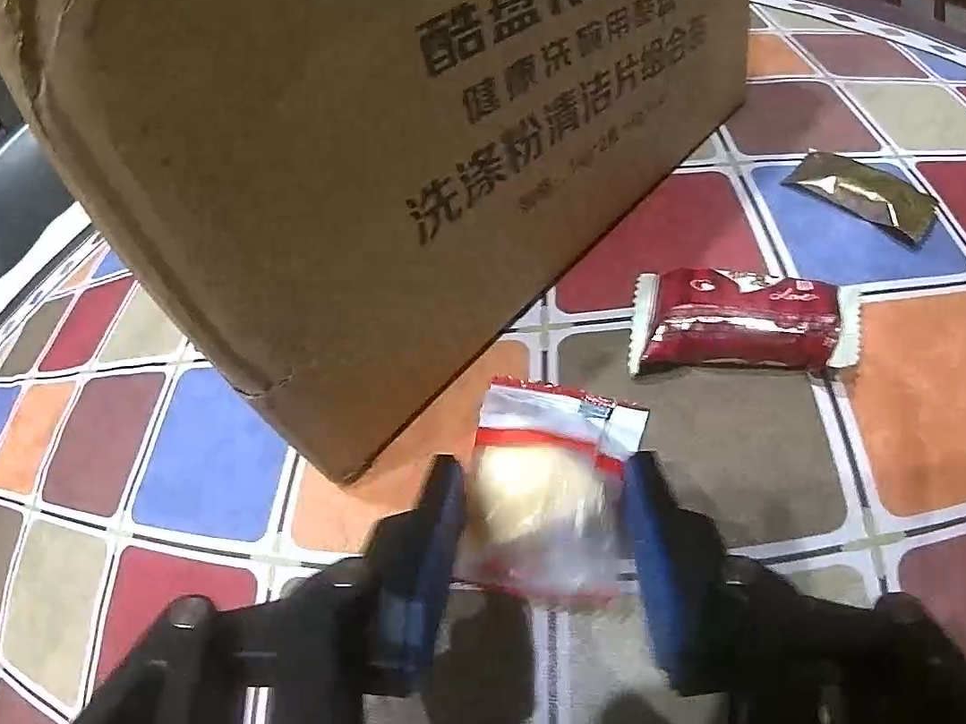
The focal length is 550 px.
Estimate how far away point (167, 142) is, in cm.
6.7
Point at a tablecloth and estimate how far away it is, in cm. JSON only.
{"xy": [953, 430], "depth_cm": 11.4}
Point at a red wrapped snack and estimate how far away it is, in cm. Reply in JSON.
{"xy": [742, 331], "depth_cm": 13.1}
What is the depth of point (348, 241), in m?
0.105
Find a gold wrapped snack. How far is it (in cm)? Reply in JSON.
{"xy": [859, 192], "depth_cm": 16.4}
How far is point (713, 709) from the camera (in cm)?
8.9
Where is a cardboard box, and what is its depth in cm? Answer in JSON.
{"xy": [388, 80], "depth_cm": 9.4}
